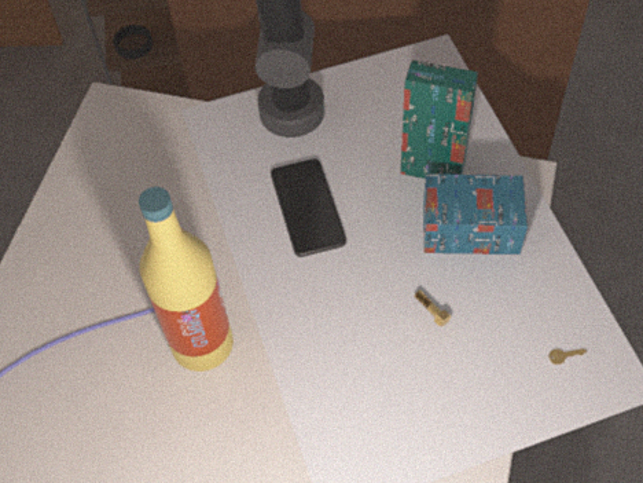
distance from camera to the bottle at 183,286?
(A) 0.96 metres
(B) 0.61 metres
(A)
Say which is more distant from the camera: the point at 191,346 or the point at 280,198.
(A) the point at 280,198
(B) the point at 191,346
(A)
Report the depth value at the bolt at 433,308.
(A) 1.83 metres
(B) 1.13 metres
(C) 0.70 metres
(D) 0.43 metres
(B)
